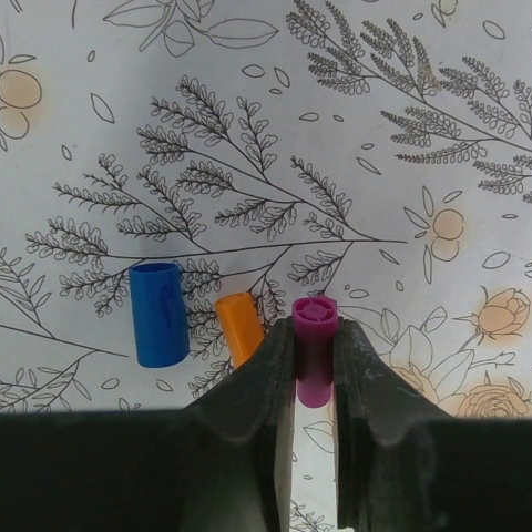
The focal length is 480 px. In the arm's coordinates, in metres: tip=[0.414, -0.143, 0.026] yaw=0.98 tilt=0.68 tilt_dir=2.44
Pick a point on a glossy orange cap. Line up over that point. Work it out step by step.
Glossy orange cap: at (236, 310)
Spot straight below the gripper: (321, 331)
Gap right in the picture: about -0.026 m
Gap up in the picture: about 0.005 m
Picture right, in the arm's axes = (cos(yaw), sin(yaw)) = (cos(0.98), sin(0.98)) = (0.557, 0.830)
Picture up, in the arm's axes = (-sin(yaw), cos(yaw)) = (-0.830, 0.557)
Move = gap right * picture right + gap up * picture up = -0.026 * (0.557, 0.830) + 0.005 * (-0.830, 0.557) = (-0.019, -0.019) m
Target = tip + move = (0.414, -0.143) + (-0.019, -0.019) = (0.395, -0.162) m
Length of the move = sqrt((-0.019)^2 + (-0.019)^2) = 0.027 m
Lined up before moving (within 0.02 m)? 0.027 >= 0.02, so no
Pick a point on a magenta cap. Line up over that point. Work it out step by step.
Magenta cap: at (314, 309)
Spot straight below the gripper: (321, 331)
Gap right in the picture: about -0.003 m
Gap up in the picture: about 0.012 m
Picture right, in the arm's axes = (cos(yaw), sin(yaw)) = (cos(0.98), sin(0.98)) = (0.557, 0.830)
Picture up, in the arm's axes = (-sin(yaw), cos(yaw)) = (-0.830, 0.557)
Move = gap right * picture right + gap up * picture up = -0.003 * (0.557, 0.830) + 0.012 * (-0.830, 0.557) = (-0.012, 0.004) m
Target = tip + move = (0.414, -0.143) + (-0.012, 0.004) = (0.402, -0.139) m
Length of the move = sqrt((-0.012)^2 + 0.004^2) = 0.013 m
Lined up before moving (within 0.02 m)? 0.013 < 0.02, so yes
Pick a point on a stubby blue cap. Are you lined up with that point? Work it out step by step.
Stubby blue cap: at (161, 331)
Spot straight below the gripper: (321, 331)
Gap right in the picture: about -0.050 m
Gap up in the picture: about 0.000 m
Picture right, in the arm's axes = (cos(yaw), sin(yaw)) = (cos(0.98), sin(0.98)) = (0.557, 0.830)
Picture up, in the arm's axes = (-sin(yaw), cos(yaw)) = (-0.830, 0.557)
Move = gap right * picture right + gap up * picture up = -0.050 * (0.557, 0.830) + 0.000 * (-0.830, 0.557) = (-0.028, -0.042) m
Target = tip + move = (0.414, -0.143) + (-0.028, -0.042) = (0.386, -0.185) m
Length of the move = sqrt((-0.028)^2 + (-0.042)^2) = 0.050 m
Lined up (within 0.02 m)? 0.050 >= 0.02, so no
